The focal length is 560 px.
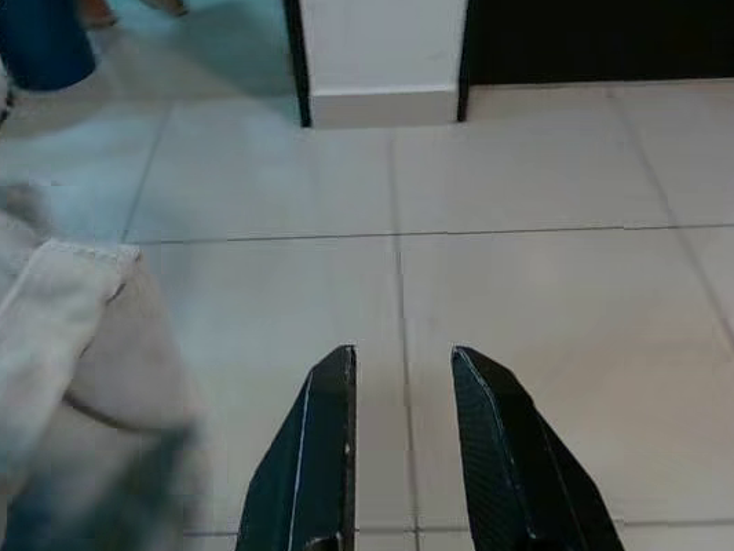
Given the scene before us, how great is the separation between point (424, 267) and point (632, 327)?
346 millimetres

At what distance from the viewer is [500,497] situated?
0.07 meters

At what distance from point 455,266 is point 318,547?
0.91 m

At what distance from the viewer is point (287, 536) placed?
0.06 meters

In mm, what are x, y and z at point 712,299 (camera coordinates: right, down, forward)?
(571, 40, 918)

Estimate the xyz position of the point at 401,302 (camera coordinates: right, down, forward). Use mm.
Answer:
(57, 44, 918)

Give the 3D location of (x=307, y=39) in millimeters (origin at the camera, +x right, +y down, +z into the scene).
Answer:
(-113, -450, 1063)

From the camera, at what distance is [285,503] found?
68mm

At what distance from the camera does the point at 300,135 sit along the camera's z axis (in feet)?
3.90

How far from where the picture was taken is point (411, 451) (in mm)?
773

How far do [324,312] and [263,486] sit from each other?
2.748ft

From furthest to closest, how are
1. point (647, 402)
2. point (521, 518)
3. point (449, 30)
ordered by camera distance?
point (449, 30)
point (647, 402)
point (521, 518)

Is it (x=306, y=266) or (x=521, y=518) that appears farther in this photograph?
(x=306, y=266)

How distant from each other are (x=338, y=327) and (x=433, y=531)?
13.21 inches

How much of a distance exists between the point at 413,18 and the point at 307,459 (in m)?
1.09

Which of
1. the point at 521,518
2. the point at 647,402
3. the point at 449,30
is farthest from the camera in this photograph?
the point at 449,30

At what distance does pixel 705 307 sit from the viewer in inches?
35.80

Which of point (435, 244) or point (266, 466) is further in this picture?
point (435, 244)

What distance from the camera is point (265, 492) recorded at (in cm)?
7.2

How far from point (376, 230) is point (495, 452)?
3.085 feet

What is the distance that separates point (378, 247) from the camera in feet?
3.25

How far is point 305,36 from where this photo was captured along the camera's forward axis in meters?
1.06
